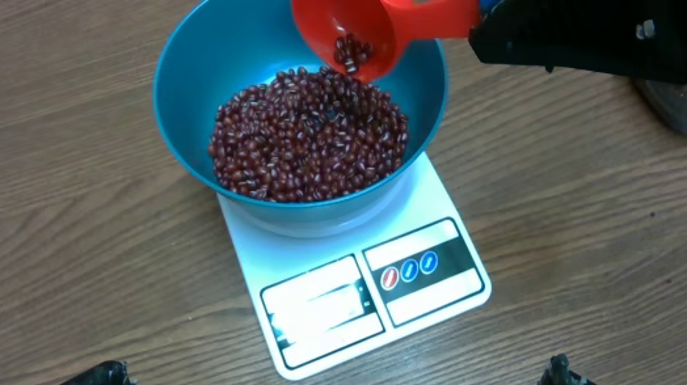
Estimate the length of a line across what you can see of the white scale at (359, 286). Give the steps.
Physical span ≈ 15.2 cm
Edges: (249, 291), (459, 216)
Span in the image = √((459 - 249)² + (291 - 216)²) = 223 px
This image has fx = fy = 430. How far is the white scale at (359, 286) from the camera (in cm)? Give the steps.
Distance from the camera = focal length × physical span / span in the image = 430 × 15.2 / 223 = 29.3 cm
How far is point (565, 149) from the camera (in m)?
0.338
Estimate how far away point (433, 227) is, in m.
0.295
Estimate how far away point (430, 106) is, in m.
0.256
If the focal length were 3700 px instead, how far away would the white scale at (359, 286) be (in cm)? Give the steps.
Distance from the camera = focal length × physical span / span in the image = 3700 × 15.2 / 223 = 252.2 cm
